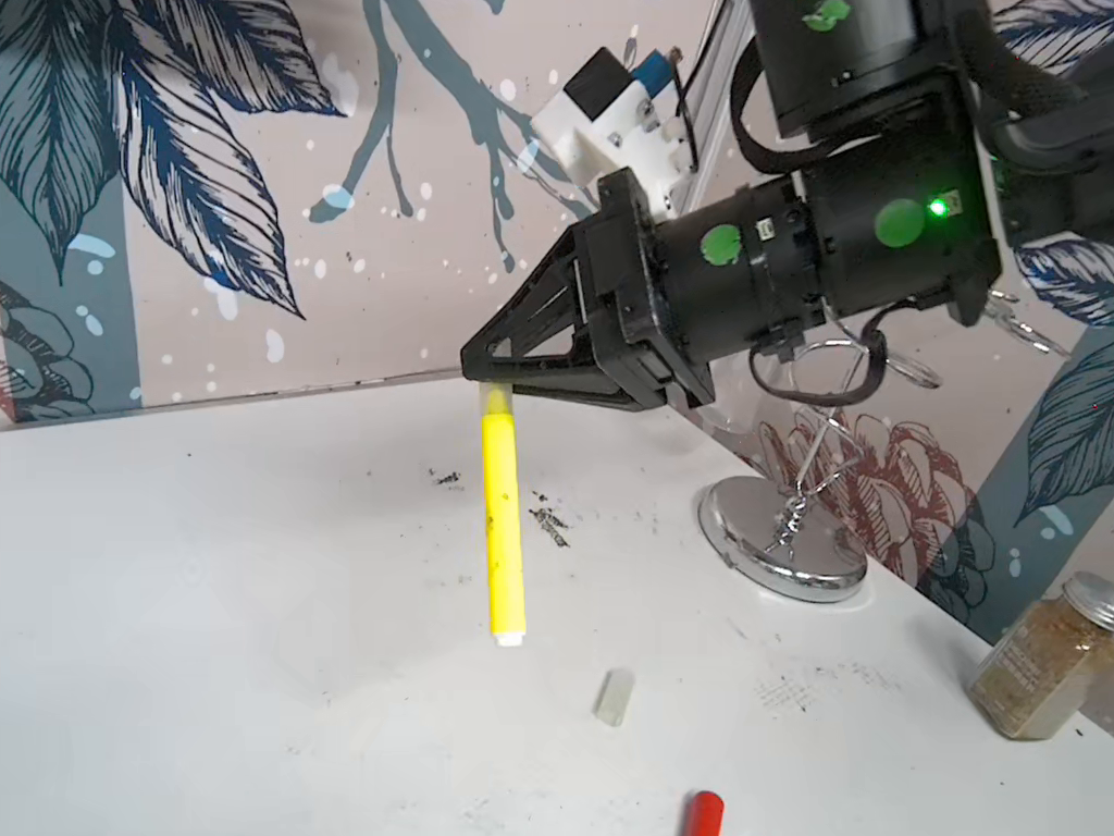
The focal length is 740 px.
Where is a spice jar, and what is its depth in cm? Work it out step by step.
Pixel: (1052, 656)
Edges: (997, 730), (1111, 584)
Apparent size = sqrt((1111 - 997)**2 + (730 - 584)**2) = 185 px
True size ~ 12.1 cm
Depth = focal length * true size / apparent size = 740 * 12.1 / 185 = 48.4 cm
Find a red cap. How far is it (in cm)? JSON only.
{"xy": [701, 831], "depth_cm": 38.4}
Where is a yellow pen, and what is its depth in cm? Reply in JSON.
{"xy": [504, 521], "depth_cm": 33.4}
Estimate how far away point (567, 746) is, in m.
0.421
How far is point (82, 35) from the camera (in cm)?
46.5
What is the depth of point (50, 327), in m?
0.535
